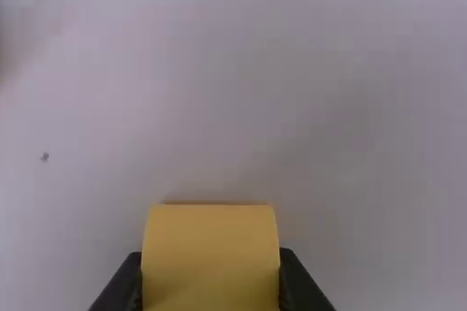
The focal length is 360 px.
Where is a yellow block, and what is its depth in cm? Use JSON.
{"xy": [209, 266], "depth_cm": 7.8}
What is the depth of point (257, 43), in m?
0.088
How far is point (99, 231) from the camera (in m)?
0.100
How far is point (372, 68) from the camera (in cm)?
8.9
